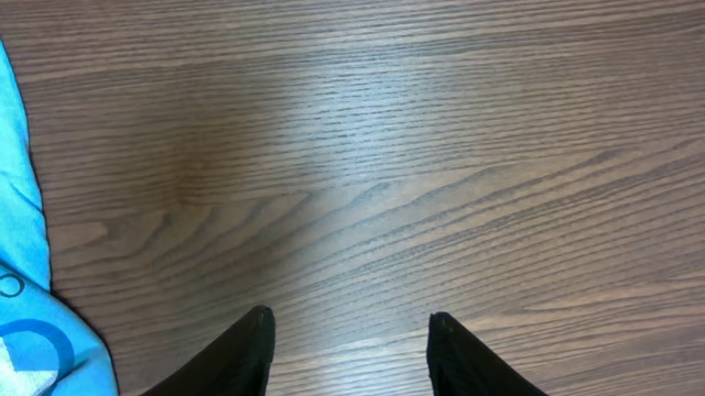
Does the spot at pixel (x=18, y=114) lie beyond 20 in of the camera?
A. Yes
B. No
B
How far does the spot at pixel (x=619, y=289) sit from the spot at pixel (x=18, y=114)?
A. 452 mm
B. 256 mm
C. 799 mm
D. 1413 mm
A
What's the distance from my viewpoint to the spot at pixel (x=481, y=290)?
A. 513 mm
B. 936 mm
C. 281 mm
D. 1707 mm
C
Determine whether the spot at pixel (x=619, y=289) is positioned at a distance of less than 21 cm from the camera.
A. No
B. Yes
A
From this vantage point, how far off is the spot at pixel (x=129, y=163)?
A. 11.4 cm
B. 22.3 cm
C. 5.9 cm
B
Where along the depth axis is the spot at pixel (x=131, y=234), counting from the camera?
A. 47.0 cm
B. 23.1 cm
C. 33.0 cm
B
